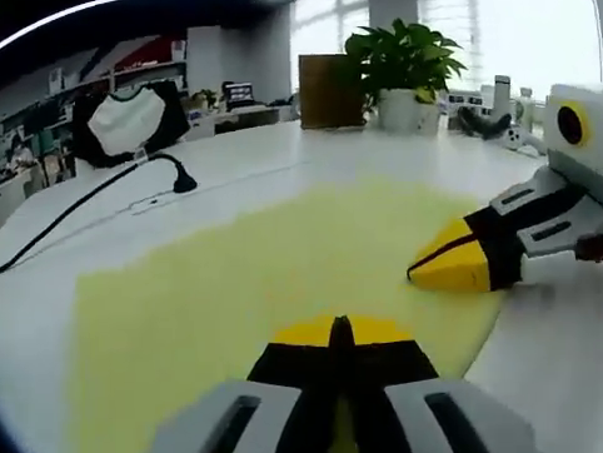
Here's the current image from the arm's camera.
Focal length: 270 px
Camera distance of the pale yellow garment seen at <248, 277> in centimeters? It's about 17.2 cm away.
Depth of the point at <477, 59> from the viewer in centimeters? Around 152.4 cm.
Of the potted plant seen at <398, 64> and the point at <334, 238>, which lies nearer to the camera? The point at <334, 238> is closer.
How far is the potted plant seen at <398, 64> located from the pale yellow garment seen at <248, 277> in centimeters? Around 74.0 cm, point to point.
Tell me which of the point at <268, 140> and the point at <233, 303> sits nearer to the lens. The point at <233, 303> is in front.
Determine whether the point at <220, 113> is positioned farther from the camera than the point at <362, 174>. (Y/N) Y
Along the viewing direction, how far away is the point at <452, 197> in centimeters? That's 25.2 cm.
